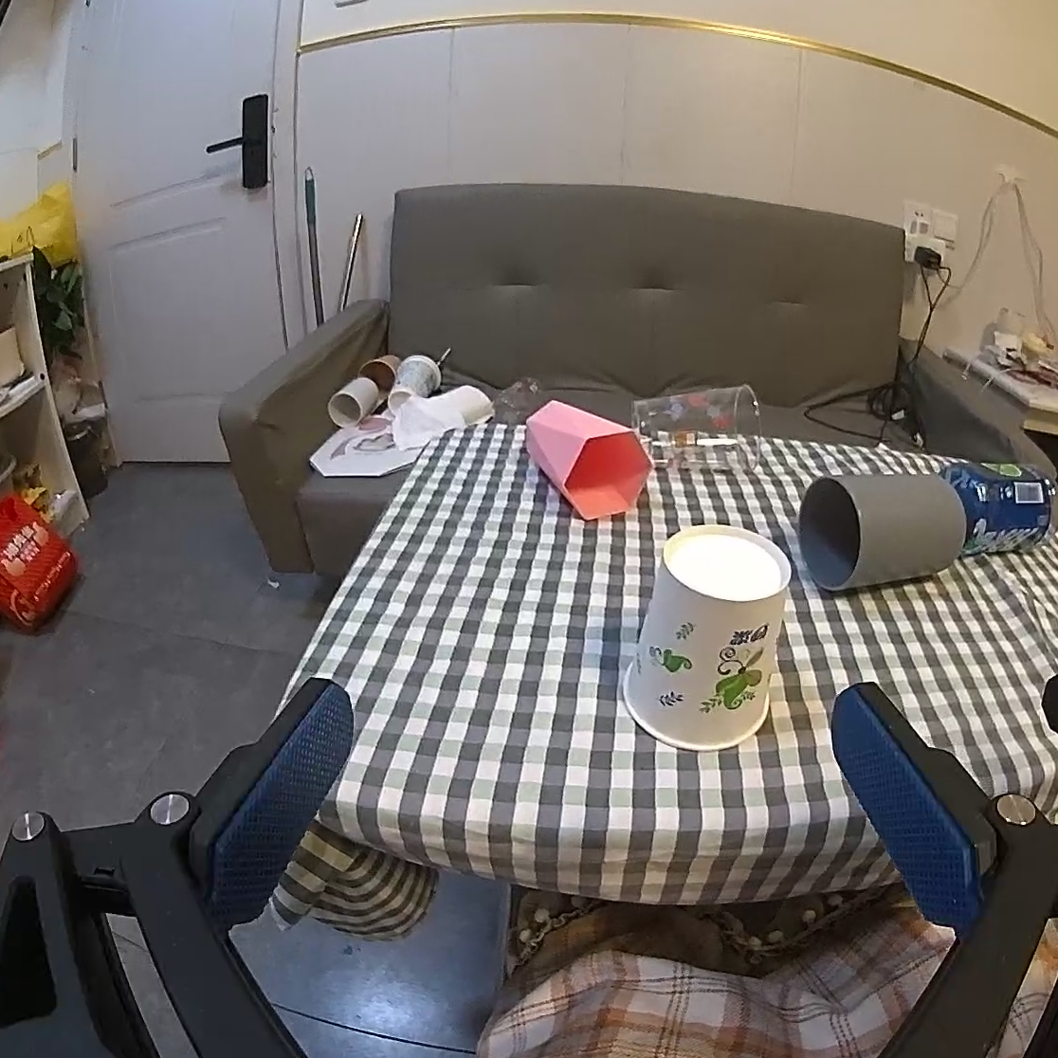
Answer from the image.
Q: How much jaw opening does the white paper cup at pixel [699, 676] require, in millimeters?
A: 57 millimeters
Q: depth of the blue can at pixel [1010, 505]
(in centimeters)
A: 35.5 centimeters
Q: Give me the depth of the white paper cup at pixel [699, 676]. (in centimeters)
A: 23.0 centimeters
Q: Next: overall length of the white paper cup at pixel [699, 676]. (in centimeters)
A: 10.1 centimeters
